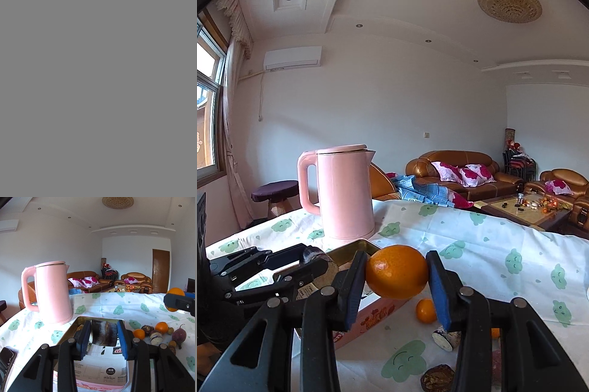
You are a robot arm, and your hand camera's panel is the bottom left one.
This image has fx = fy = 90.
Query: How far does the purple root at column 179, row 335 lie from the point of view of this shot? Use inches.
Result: 6.2 in
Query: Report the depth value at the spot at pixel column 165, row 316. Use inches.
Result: 12.9 in
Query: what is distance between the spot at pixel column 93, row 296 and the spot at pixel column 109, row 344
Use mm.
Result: 366 mm
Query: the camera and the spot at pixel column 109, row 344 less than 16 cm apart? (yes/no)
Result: yes
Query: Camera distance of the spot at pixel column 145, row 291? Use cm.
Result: 303.1 cm
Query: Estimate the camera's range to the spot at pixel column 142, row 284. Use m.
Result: 3.242 m
